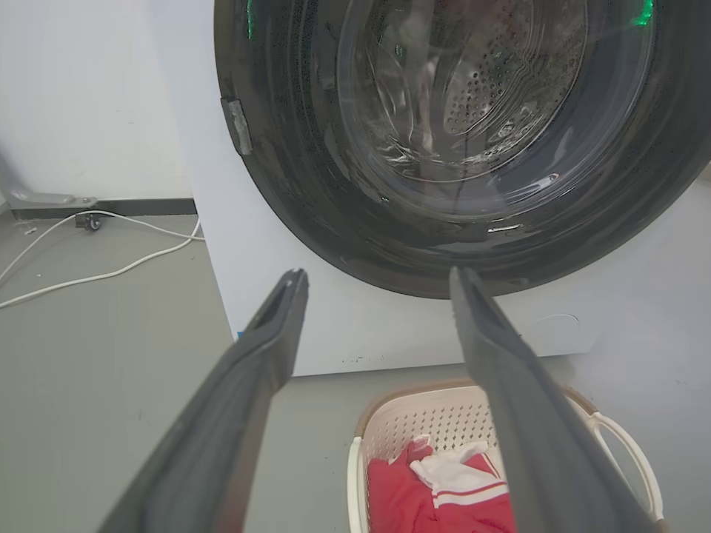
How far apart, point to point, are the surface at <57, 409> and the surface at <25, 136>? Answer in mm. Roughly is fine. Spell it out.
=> seven hundred twenty-four millimetres
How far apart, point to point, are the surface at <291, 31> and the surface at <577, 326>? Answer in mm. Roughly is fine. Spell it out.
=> five hundred ninety-five millimetres
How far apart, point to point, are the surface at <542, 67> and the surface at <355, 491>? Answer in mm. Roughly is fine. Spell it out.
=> four hundred seventy-five millimetres
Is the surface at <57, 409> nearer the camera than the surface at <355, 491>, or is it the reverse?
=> the surface at <355, 491>
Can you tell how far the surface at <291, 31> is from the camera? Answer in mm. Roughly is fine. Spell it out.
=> two hundred ninety-three millimetres
